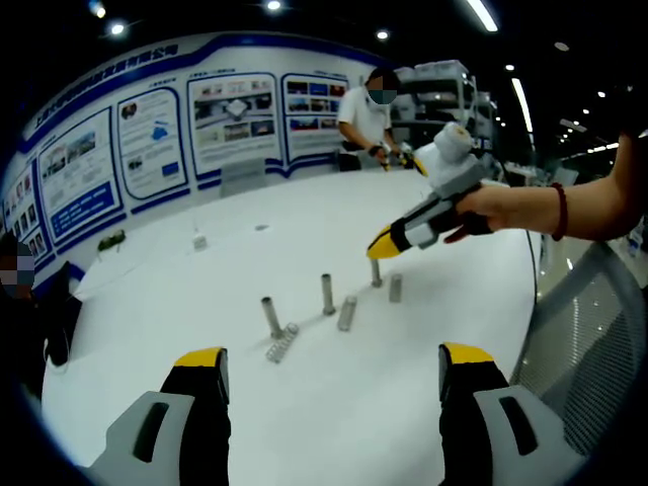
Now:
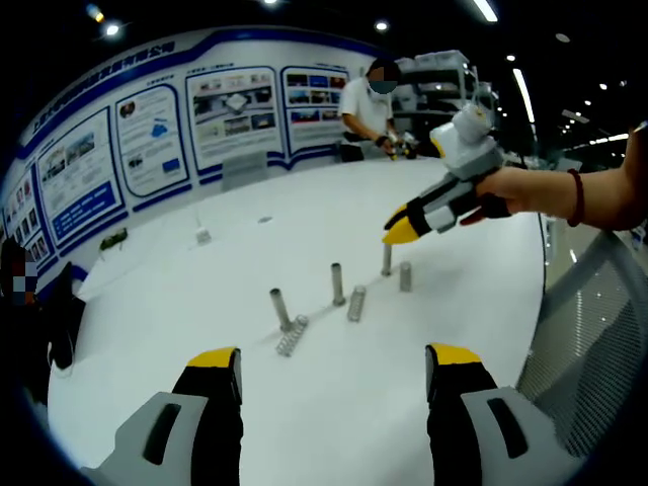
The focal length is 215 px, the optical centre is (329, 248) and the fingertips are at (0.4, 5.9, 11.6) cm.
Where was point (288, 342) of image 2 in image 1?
[278, 349]
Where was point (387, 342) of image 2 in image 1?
[376, 351]
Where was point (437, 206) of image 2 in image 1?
[417, 223]
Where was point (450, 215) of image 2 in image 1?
[428, 232]
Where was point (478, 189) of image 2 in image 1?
[458, 208]
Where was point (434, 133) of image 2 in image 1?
[417, 153]
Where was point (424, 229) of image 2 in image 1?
[405, 245]
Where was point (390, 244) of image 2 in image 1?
[376, 258]
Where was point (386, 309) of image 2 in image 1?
[376, 318]
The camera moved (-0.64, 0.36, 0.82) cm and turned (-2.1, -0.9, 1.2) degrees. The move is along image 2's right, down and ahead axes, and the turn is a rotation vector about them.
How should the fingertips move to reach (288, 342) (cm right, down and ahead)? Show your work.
Match in image 1: (278, 349)
Lens distortion: small
Corrected for the turn = (278, 349) rotated by (2.1, 0.9, -1.2) degrees = (284, 340)
Shift in x = 284 - 288 = -4 px, too small to triangulate
Estimated depth ~ 21.7 cm
Right of the camera ~ -4.5 cm
Down from the camera ~ 10.3 cm
Offset = (right, down, depth) - fingertips = (-4.5, 10.3, 21.7) - (0.4, 5.9, 11.6) = (-4.9, 4.4, 10.1) cm
Between the fingers? no
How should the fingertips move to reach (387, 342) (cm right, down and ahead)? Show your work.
Match in image 1: (376, 351)
Lens distortion: small
Corrected for the turn = (376, 351) rotated by (2.1, 0.9, -1.2) degrees = (381, 341)
Shift in x = 381 - 387 = -6 px, too small to triangulate
Estimated depth ~ 20.8 cm
Right of the camera ~ 6.2 cm
Down from the camera ~ 10.1 cm
Offset = (right, down, depth) - fingertips = (6.2, 10.1, 20.8) - (0.4, 5.9, 11.6) = (5.8, 4.2, 9.2) cm
Between the fingers? no
